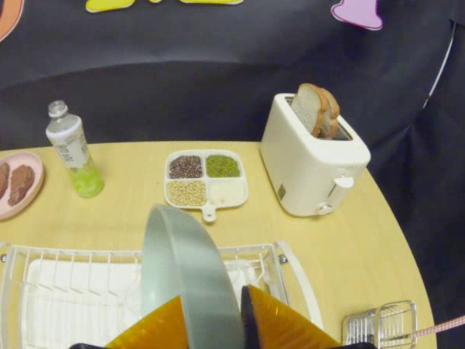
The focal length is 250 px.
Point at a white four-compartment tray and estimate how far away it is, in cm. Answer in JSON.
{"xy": [206, 179], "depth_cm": 51.3}
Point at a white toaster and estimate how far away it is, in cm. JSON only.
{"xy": [313, 159], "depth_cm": 37.0}
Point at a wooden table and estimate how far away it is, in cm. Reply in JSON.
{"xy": [95, 221], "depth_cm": 42.2}
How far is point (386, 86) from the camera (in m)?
0.62
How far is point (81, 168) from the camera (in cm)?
39.9
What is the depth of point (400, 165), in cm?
83.5
